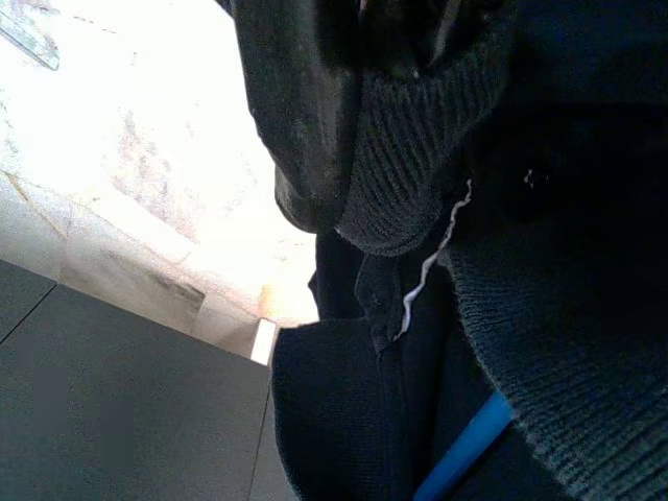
Operator: Estimate the camera's range to point (67, 143).
Robot: 761 millimeters.
Operator: Tell me by how much point (307, 330) is farther from the camera than point (613, 440).
Robot: 82 millimeters.
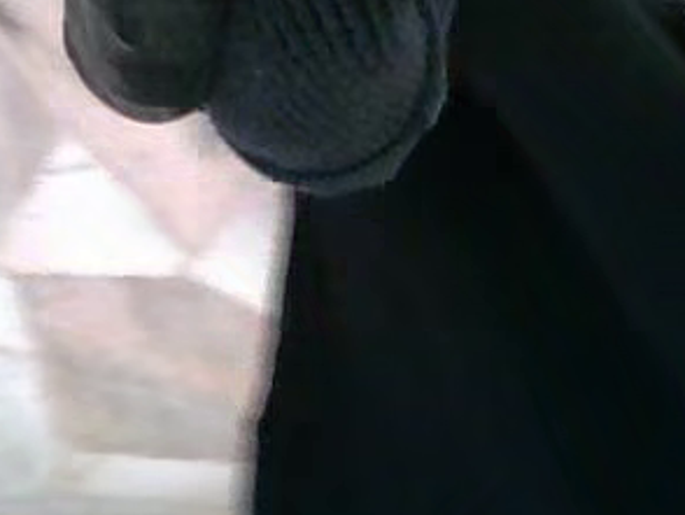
Operator: Estimate the camera's range to point (185, 273).
Robot: 875 millimeters.
Operator: Tell me by how much point (108, 376) is farther from the camera than point (87, 185).
Robot: 143 millimeters.
